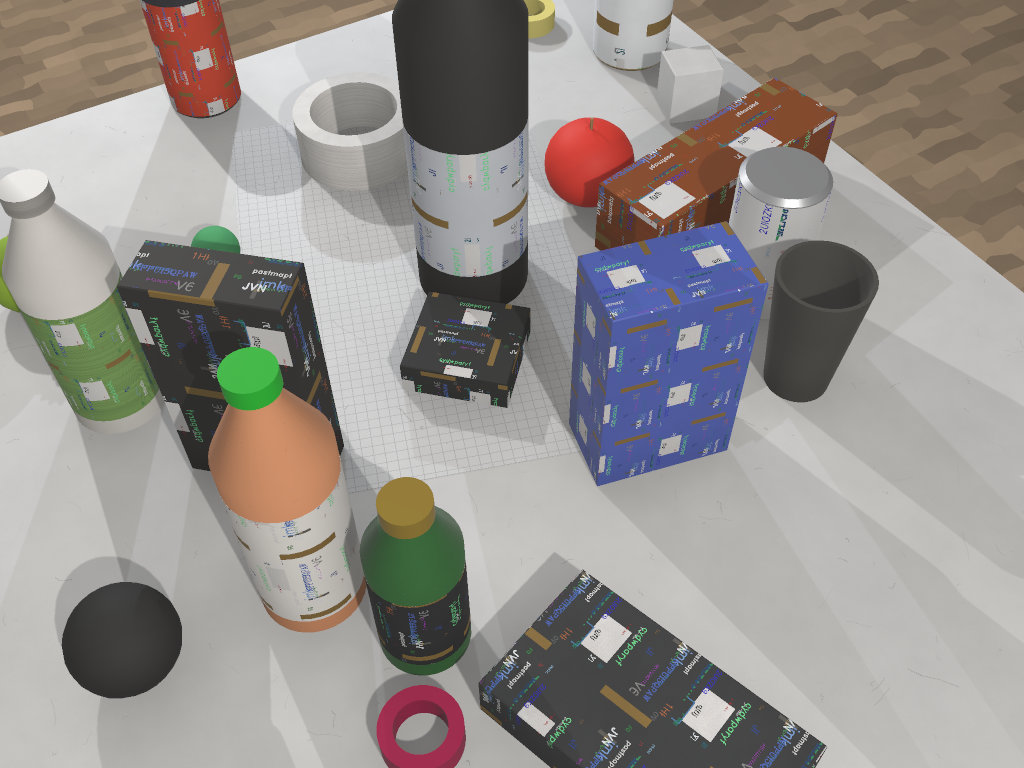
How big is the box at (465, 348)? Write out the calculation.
True size ~ 8.4 cm
Opposite edges: (410, 338), (521, 358)
Apparent size = sqrt((521 - 410)**2 + (358 - 338)**2) = 113 px
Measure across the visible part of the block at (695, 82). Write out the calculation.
True size ~ 6.0 cm
Opposite edges: (657, 88), (721, 79)
Apparent size = sqrt((721 - 657)**2 + (88 - 79)**2) = 65 px
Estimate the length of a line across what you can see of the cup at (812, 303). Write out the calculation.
True size ~ 11.6 cm
Opposite edges: (770, 389), (842, 245)
Apparent size = sqrt((842 - 770)**2 + (389 - 245)**2) = 161 px
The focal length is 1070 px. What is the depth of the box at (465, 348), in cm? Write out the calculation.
Distance = focal length * true size / apparent size = 1070 * 8.4 / 113 = 79.5 cm
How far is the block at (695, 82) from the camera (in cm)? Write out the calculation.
Distance = focal length * true size / apparent size = 1070 * 6.0 / 65 = 98.8 cm
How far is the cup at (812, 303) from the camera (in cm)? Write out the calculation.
Distance = focal length * true size / apparent size = 1070 * 11.6 / 161 = 77.1 cm
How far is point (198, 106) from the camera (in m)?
0.99
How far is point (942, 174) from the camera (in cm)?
213.5
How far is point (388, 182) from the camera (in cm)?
93.7
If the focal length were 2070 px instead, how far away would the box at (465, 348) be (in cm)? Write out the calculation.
Distance = focal length * true size / apparent size = 2070 * 8.4 / 113 = 153.9 cm
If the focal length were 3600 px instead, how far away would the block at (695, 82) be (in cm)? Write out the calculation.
Distance = focal length * true size / apparent size = 3600 * 6.0 / 65 = 332.3 cm
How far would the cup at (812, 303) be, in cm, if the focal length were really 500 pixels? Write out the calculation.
Distance = focal length * true size / apparent size = 500 * 11.6 / 161 = 36.0 cm
